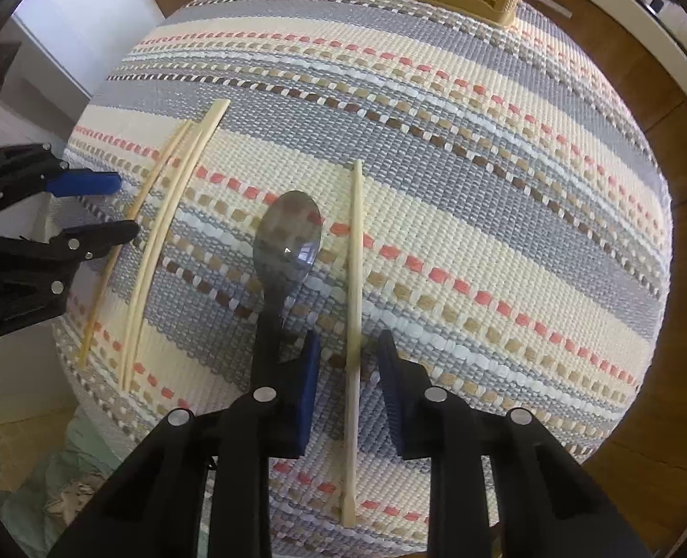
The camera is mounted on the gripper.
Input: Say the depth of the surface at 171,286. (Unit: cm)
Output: I'd say 14 centimeters.
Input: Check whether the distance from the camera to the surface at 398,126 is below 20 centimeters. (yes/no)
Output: yes
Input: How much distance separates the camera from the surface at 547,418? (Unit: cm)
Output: Its depth is about 12 centimeters.
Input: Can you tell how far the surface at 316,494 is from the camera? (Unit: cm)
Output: Approximately 12 centimeters.
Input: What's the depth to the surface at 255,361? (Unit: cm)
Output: It's 13 centimeters away.
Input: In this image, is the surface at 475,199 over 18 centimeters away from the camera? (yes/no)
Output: no
